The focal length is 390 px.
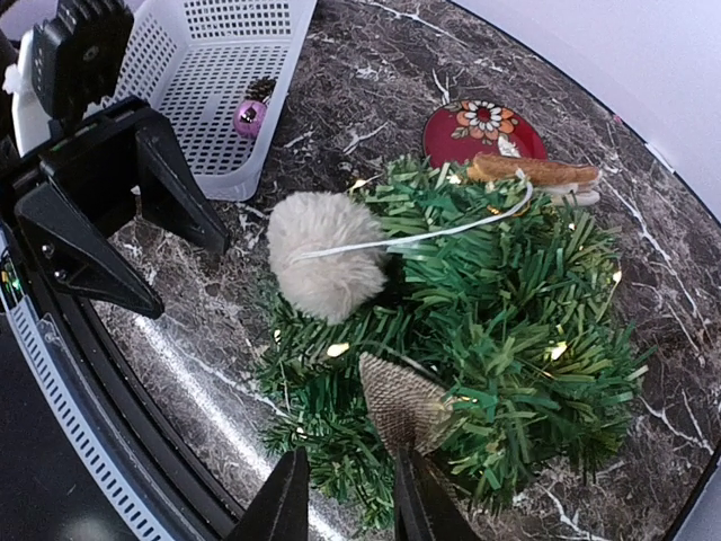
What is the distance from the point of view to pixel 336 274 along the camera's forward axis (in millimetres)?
148

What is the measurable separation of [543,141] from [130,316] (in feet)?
1.79

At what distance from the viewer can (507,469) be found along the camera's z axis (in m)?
0.11

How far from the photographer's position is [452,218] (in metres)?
0.12

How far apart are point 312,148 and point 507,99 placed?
10.82 inches

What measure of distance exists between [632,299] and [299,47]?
18.65 inches

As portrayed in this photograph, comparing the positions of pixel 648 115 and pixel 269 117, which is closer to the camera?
pixel 269 117

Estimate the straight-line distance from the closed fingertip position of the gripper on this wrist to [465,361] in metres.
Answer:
0.05

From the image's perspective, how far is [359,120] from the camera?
1.479ft

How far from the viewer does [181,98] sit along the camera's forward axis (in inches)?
18.31

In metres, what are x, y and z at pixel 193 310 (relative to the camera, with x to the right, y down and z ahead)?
(-0.164, 0.041, 0.381)

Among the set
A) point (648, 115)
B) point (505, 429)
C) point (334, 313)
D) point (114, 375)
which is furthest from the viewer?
point (648, 115)

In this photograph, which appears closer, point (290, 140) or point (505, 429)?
point (505, 429)

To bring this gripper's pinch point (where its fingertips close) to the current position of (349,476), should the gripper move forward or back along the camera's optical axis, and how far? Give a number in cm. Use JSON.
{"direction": "forward", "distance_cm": 5.7}

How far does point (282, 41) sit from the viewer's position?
0.49m

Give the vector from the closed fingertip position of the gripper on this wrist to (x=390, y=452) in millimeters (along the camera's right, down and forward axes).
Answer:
(14, 13, 34)

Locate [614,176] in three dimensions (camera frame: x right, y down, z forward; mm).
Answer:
(357, -127, 426)

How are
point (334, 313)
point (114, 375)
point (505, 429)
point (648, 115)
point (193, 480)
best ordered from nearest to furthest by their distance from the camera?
point (505, 429)
point (334, 313)
point (193, 480)
point (114, 375)
point (648, 115)

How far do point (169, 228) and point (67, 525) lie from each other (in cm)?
41.0

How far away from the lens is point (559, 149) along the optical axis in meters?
0.44

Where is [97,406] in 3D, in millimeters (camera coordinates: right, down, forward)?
(-278, 149, 345)

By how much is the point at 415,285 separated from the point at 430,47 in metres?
0.48

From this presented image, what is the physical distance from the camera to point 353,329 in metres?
0.17

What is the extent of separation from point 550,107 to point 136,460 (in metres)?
0.68

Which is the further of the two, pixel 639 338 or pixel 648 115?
pixel 648 115

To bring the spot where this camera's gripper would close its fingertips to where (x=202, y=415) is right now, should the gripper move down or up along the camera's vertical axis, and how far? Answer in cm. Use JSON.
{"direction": "down", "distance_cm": 9.2}

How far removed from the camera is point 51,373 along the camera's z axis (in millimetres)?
355
